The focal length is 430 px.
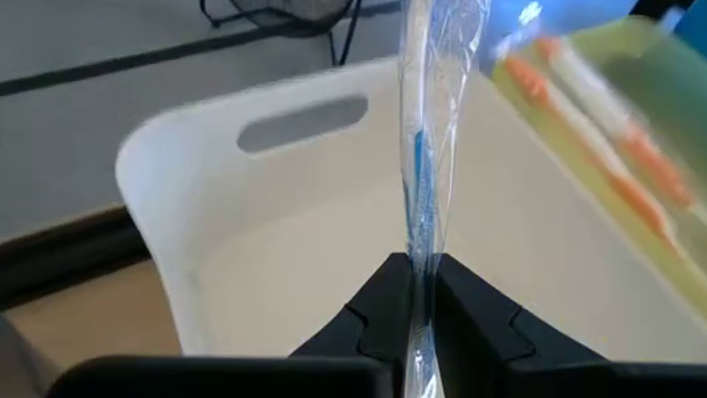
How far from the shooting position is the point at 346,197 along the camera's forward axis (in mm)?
228

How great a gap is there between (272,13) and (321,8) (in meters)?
0.20

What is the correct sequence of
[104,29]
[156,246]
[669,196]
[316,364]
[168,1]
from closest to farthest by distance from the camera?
[316,364] < [156,246] < [669,196] < [104,29] < [168,1]

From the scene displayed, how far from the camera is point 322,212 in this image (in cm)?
22.2

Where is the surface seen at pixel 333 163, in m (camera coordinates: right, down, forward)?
(-0.009, -0.017, 0.202)

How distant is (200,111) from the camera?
0.15 m

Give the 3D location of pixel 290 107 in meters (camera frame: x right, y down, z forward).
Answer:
(-0.023, -0.035, 0.165)

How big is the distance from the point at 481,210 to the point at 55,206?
49.75 inches

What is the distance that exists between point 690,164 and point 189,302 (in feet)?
0.93

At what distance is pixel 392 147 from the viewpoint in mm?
215

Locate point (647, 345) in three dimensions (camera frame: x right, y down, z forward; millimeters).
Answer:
(133, 66, 186)

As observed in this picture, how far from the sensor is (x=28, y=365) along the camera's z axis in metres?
0.12

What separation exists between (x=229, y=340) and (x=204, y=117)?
9.1 cm

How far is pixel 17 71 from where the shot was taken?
4.669 feet

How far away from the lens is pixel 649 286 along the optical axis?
181 mm

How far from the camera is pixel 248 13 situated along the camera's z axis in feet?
5.05

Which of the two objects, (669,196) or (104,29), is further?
(104,29)

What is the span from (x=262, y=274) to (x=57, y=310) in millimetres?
84

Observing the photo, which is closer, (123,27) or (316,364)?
(316,364)

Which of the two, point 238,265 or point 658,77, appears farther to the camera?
point 658,77

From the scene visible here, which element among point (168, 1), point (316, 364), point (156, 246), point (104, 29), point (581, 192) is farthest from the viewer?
point (168, 1)

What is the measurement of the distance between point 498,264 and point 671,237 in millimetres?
85

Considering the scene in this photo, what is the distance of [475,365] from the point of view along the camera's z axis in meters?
0.07
